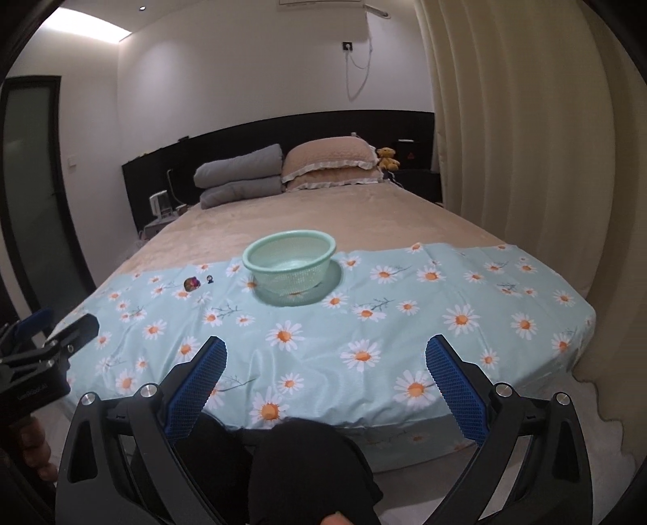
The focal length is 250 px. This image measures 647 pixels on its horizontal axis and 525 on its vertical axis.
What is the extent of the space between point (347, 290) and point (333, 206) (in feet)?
2.32

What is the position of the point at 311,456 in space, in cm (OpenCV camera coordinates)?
(-1.3, 20.6, 21.3)

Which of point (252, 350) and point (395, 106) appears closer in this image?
point (252, 350)

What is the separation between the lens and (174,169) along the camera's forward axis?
1842mm

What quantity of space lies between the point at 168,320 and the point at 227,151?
1.83 meters

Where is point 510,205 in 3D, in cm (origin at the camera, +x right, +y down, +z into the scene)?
(99.4, -33.5, 101.0)

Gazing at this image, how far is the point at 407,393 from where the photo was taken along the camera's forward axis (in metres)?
0.29

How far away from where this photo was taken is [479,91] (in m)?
1.00

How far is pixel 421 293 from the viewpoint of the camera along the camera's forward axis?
45.8 centimetres

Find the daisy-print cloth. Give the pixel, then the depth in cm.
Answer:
(324, 323), 42.1 cm

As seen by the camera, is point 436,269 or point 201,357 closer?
point 201,357

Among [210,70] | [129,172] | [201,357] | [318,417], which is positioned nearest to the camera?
[201,357]

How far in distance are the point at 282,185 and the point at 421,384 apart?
1597mm

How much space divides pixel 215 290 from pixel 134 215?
2312mm

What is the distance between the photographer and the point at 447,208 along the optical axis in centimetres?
172.9

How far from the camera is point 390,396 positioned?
0.29 meters

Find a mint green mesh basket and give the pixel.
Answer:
[289,261]

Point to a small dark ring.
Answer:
(209, 279)

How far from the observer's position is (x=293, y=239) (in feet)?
2.06

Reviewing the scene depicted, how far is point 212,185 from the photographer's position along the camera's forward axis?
1.56 m
